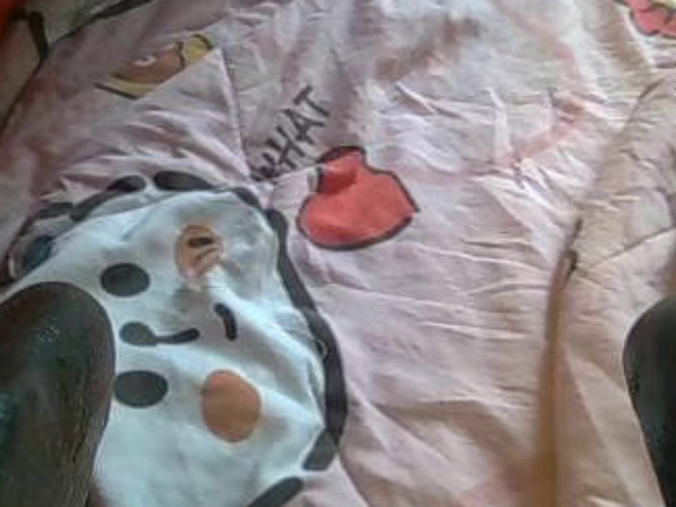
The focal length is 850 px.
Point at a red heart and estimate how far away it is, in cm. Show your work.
Location: (353, 201)
Endpoints: (317, 184), (394, 235)
Span in pixels = √((394 − 317)² + (235 − 184)²) = 92 px
Real span ≈ 4.6 cm
Depth = focal length × real span / span in pixels = 850 × 4.6 / 92 = 42.5 cm
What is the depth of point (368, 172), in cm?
42.5
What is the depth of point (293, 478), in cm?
32.2
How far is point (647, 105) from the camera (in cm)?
42.3
